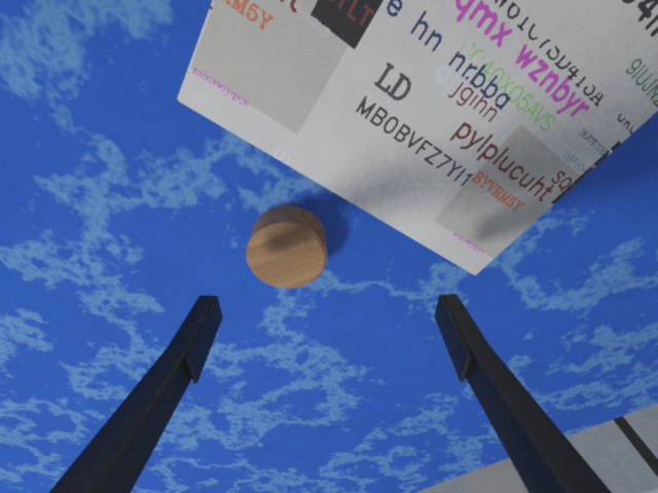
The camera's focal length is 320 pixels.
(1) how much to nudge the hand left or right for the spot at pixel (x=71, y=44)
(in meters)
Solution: 0.098 meters to the left
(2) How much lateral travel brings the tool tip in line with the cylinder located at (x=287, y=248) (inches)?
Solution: 0.8 inches to the left
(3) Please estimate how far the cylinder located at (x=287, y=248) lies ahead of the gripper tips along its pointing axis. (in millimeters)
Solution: about 35 millimeters
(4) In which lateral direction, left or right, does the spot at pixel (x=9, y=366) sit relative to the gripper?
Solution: left
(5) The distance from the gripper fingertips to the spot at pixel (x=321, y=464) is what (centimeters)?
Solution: about 27.3 centimeters
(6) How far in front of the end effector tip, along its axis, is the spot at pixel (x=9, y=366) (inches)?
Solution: about 2.0 inches
